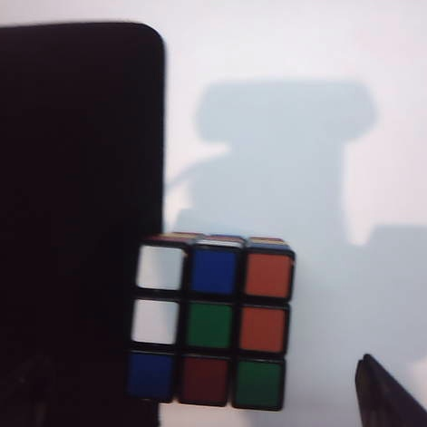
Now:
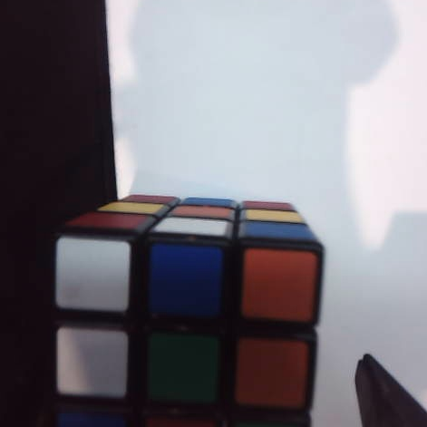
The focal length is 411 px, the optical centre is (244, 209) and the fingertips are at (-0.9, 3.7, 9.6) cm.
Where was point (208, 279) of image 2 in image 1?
[227, 271]
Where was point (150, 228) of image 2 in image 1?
[194, 243]
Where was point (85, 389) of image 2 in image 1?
[150, 338]
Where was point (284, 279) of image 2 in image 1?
[271, 272]
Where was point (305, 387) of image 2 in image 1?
[283, 339]
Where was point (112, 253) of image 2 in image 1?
[172, 255]
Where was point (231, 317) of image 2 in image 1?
[239, 294]
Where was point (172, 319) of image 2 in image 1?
[204, 295]
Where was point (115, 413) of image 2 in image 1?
[166, 355]
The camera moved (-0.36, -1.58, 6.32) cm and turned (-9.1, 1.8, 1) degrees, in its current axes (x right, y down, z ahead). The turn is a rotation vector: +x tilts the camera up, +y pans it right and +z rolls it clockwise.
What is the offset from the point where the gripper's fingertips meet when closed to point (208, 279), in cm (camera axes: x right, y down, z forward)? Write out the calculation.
In image 1: (227, 271)
Lens distortion: small
Corrected for the turn = (227, 271) rotated by (9.1, -1.8, -1) degrees = (215, 206)
Shift in y = 206 - 279 = -73 px
Pixels from centre = 206 - 209 = -3 px
Depth = (focal length * move down - pixels from centre * move ahead) / shift = (411 * (-1.58) - (-3) * 6.32) / (-73) = (-649.38 - (-18.96)) / (-73) = -630.42 / (-73) = 8.6 cm
Right of the camera = (x - centre x) * depth / focal length = (208 - 244) * 8.6 / 411 = -0.8 cm
Down from the camera = (y - centre y) * depth / focal length = (279 - 209) * 8.6 / 411 = 1.5 cm
Offset = (right, down, depth) - fingertips = (-0.8, 1.5, 8.6) - (-0.9, 3.7, 9.6) = (0.1, -2.2, -1.0) cm
If I closed now, would that point be between the fingertips? no
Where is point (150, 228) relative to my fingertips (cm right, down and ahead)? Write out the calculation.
In image 1: (194, 243)
Lens distortion: small
Corrected for the turn = (194, 243) rotated by (9.1, -1.8, -1) degrees = (181, 179)
Shift in y = 179 - 228 = -49 px
Pixels from centre = 179 - 209 = -30 px
Depth = (focal length * move down - pixels from centre * move ahead) / shift = (411 * (-1.58) - (-30) * 6.32) / (-49) = (-649.38 - (-189.6)) / (-49) = -459.78 / (-49) = 9.4 cm
Right of the camera = (x - centre x) * depth / focal length = (150 - 244) * 9.4 / 411 = -2.1 cm
Down from the camera = (y - centre y) * depth / focal length = (228 - 209) * 9.4 / 411 = 0.4 cm
Offset = (right, down, depth) - fingertips = (-2.1, 0.4, 9.4) - (-0.9, 3.7, 9.6) = (-1.2, -3.3, -0.2) cm
If I closed now, would that point be between the fingertips? no
